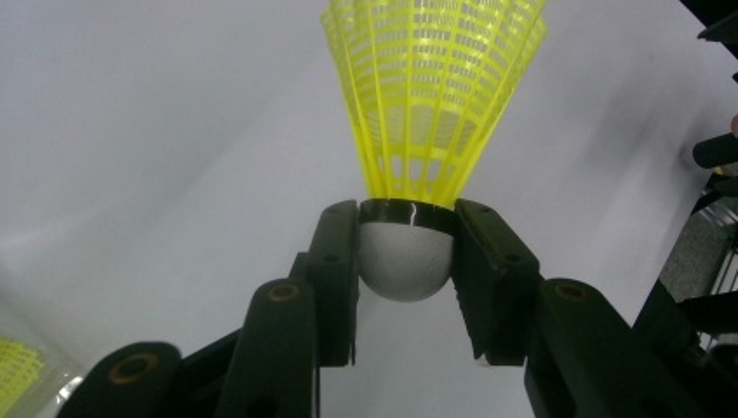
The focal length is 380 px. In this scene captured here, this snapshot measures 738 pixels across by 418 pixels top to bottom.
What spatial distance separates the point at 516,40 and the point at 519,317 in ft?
0.18

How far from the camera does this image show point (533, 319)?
73mm

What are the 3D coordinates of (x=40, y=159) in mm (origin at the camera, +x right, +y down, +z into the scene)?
(-187, -29, 213)

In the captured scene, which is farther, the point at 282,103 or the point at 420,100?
the point at 282,103

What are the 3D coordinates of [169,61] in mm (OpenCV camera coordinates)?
(-129, -95, 241)

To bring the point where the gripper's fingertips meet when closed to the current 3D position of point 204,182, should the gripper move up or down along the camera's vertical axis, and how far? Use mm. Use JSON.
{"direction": "up", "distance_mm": 24}

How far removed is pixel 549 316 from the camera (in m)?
0.07

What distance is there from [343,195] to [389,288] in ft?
0.56

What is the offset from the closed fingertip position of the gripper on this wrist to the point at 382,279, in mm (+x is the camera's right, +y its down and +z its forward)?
(-7, 9, -24)

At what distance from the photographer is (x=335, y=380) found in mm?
232

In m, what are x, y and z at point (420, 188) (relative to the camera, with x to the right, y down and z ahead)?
(0.011, -0.005, 0.084)

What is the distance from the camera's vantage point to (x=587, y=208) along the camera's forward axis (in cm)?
30.3

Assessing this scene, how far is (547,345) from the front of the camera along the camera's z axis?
0.07 meters

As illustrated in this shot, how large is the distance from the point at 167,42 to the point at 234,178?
0.10 m

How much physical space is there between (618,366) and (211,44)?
27.6cm

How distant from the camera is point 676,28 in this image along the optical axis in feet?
1.20

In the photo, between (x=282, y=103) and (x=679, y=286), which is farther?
(x=679, y=286)

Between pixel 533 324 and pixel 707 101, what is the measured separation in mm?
424

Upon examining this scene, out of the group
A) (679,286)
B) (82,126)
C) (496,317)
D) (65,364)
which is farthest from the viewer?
(679,286)

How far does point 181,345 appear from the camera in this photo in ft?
0.70

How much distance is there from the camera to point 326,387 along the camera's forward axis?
0.23m

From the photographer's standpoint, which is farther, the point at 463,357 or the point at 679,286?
the point at 679,286

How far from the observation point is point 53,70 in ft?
0.73

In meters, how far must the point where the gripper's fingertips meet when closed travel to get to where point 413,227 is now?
0.03

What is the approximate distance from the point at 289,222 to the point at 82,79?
151 mm

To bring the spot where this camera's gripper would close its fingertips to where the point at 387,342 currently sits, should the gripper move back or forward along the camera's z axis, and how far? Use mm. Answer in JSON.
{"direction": "forward", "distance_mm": 131}

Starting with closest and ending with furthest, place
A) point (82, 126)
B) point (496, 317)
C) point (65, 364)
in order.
1. point (496, 317)
2. point (65, 364)
3. point (82, 126)
